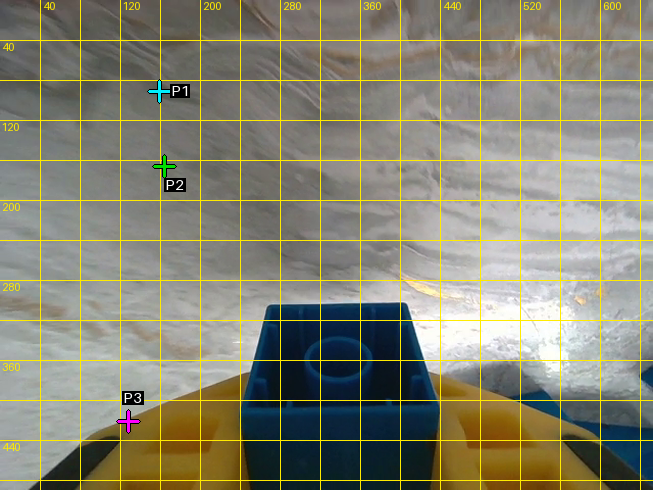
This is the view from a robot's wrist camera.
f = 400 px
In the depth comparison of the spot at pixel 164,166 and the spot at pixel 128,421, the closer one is the spot at pixel 128,421.
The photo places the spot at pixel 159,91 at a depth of 5 inches.
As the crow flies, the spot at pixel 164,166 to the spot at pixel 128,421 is 3 inches.
